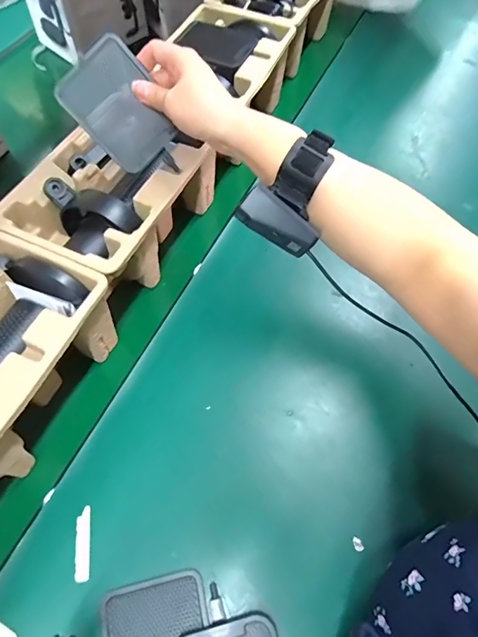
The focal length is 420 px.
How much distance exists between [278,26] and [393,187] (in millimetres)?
380

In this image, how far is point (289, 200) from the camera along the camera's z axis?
35.5 cm

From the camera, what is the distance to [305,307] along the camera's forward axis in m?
0.476

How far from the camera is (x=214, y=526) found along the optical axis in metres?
0.416

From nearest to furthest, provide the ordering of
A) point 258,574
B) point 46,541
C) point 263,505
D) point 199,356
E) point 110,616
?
point 110,616, point 46,541, point 258,574, point 263,505, point 199,356

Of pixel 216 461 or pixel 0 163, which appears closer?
pixel 216 461

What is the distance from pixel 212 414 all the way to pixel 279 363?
0.095m

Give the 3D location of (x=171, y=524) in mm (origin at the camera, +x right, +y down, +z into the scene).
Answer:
(-65, 199, 403)

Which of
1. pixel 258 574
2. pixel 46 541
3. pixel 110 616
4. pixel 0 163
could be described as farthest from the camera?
pixel 0 163

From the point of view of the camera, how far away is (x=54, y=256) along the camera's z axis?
0.374 meters

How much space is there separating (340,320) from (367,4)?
638 millimetres

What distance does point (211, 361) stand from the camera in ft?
1.572

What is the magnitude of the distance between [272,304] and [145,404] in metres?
0.179

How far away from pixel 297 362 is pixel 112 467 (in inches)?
8.81

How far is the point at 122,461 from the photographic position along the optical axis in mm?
412

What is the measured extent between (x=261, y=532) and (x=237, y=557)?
3.3 cm

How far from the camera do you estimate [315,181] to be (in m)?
0.344

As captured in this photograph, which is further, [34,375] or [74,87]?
[74,87]

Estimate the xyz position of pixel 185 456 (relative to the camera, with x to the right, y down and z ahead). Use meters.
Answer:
(-0.057, 0.146, 0.442)

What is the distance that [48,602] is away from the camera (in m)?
0.336

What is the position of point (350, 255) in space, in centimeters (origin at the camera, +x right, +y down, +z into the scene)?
(9.8, -5.5, 36.6)

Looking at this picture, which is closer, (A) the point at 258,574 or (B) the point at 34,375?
(B) the point at 34,375

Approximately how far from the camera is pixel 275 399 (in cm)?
47.5
